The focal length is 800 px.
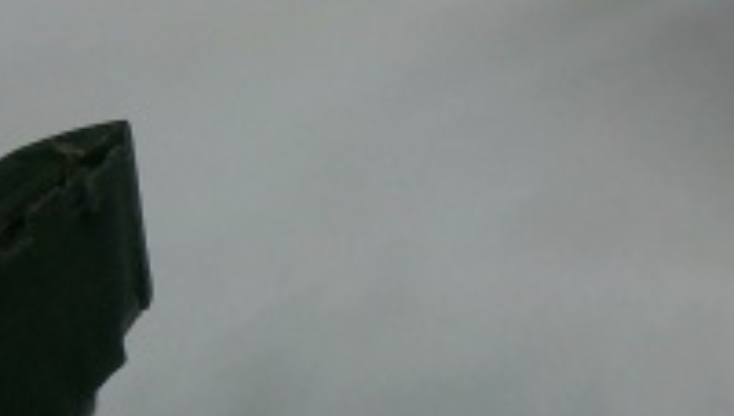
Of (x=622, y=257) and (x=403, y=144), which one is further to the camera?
(x=403, y=144)

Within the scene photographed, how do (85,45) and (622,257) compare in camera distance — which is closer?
(622,257)

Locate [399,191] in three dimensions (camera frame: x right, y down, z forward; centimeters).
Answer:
(1.0, -0.5, 23.1)

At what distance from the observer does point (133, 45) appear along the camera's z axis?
11.01 inches

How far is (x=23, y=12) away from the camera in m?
0.294

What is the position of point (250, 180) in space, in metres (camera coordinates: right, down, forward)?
(-0.033, -0.008, 0.237)

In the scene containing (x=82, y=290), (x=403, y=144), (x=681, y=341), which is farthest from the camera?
(x=403, y=144)

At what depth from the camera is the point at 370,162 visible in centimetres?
23.9

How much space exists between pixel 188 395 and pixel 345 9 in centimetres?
15.3

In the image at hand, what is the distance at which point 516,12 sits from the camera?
0.283 metres

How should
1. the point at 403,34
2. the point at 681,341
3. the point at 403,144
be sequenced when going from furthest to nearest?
the point at 403,34 → the point at 403,144 → the point at 681,341

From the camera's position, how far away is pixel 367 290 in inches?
8.31

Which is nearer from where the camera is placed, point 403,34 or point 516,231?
point 516,231

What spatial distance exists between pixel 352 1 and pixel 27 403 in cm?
23.6

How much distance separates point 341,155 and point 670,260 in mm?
100

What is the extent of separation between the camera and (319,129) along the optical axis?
0.816 ft

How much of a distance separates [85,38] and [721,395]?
230 mm

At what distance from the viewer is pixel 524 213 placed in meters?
0.224

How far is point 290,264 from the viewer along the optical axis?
21.7 cm

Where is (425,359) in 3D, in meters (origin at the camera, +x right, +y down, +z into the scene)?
(0.015, 0.037, 0.197)

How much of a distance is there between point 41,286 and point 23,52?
0.748 feet

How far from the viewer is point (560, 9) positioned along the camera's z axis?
28.5 centimetres

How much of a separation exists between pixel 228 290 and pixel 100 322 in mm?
127
